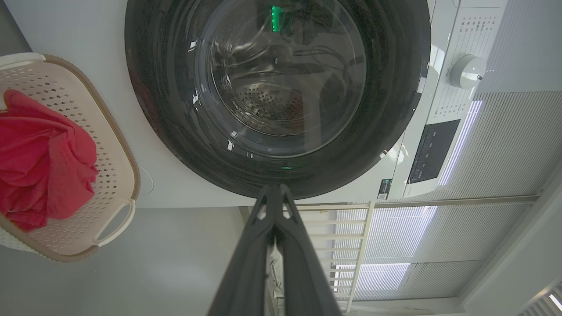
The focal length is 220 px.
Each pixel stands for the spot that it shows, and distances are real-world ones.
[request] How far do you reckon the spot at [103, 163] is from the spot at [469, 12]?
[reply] roughly 76.2 centimetres
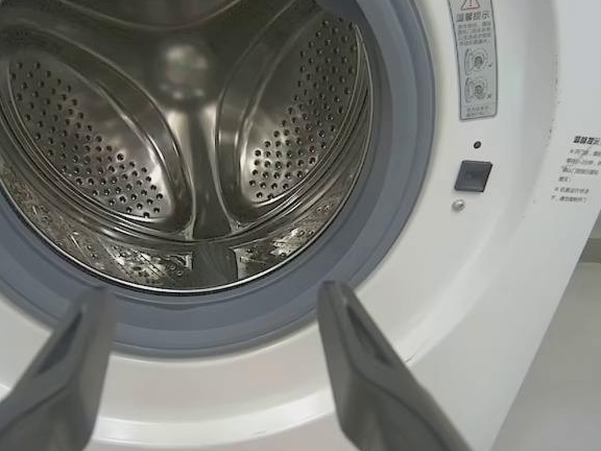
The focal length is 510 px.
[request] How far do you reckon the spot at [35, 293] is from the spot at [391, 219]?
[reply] roughly 26.9 centimetres
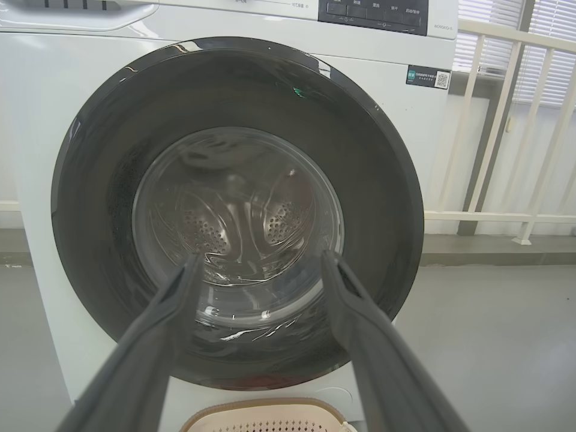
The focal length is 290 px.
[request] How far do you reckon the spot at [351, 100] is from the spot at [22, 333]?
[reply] roughly 96.4 centimetres
